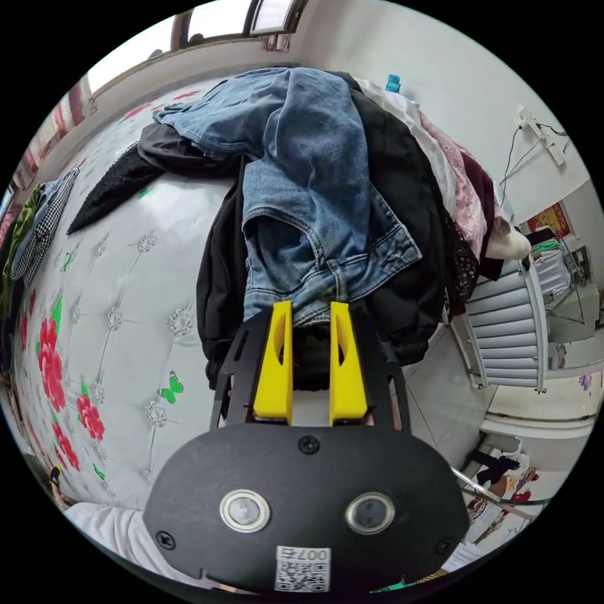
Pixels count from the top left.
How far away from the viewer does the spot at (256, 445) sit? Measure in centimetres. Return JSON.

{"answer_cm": 4.4}

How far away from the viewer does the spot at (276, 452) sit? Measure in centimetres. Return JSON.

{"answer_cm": 4.2}

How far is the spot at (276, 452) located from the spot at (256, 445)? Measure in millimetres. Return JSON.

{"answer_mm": 7}

